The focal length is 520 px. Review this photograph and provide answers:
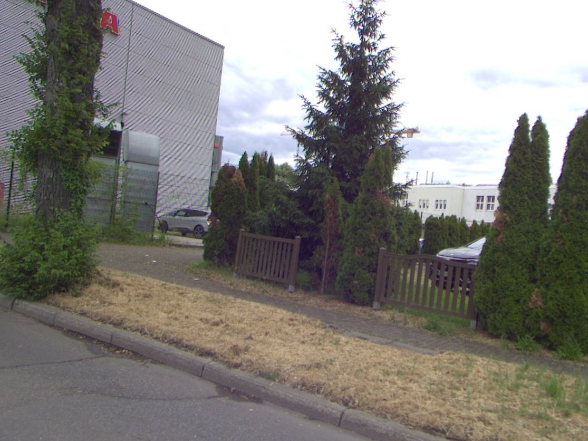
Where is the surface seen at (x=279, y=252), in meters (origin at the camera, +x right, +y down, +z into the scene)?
(-0.34, 0.76, 13.03)

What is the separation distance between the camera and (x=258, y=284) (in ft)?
37.5

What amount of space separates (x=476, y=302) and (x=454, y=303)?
2269mm

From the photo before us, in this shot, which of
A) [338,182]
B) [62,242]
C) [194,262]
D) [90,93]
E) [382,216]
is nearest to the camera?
[62,242]

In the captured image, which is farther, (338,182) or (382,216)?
(338,182)

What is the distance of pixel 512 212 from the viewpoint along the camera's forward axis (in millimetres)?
8007

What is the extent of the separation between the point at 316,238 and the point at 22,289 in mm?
6358

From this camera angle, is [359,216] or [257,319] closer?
[257,319]

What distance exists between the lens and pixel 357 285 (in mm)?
9718

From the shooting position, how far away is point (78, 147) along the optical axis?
8039 mm

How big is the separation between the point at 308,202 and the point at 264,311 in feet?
18.2

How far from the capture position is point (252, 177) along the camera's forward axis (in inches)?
636

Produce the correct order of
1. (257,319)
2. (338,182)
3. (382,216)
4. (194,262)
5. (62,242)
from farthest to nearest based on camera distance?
(194,262), (338,182), (382,216), (62,242), (257,319)

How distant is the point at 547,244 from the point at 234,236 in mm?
7889

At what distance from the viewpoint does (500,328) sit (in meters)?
7.83

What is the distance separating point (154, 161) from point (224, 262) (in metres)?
9.20

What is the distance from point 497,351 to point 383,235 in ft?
10.7

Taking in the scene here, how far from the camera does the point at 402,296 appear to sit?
11154mm

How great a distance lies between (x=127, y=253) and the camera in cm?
1661

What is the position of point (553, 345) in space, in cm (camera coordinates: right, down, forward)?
(394, 183, 745)

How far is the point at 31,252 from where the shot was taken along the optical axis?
24.7 feet

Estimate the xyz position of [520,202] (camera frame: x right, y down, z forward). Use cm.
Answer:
(363, -28, 802)

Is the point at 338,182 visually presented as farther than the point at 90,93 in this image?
Yes
